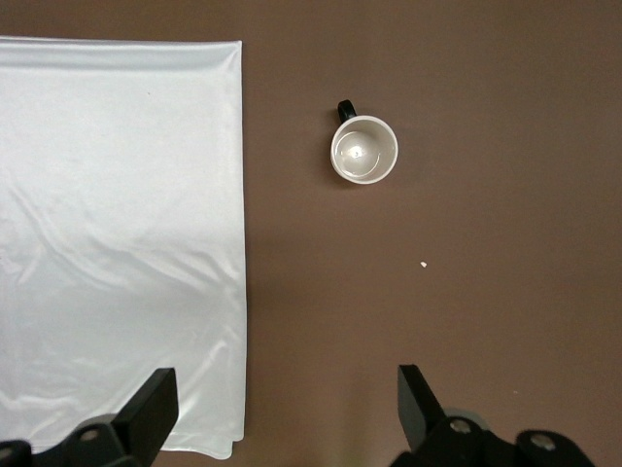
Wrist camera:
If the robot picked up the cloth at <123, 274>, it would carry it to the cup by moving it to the right in the frame.
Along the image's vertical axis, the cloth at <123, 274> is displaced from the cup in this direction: down.
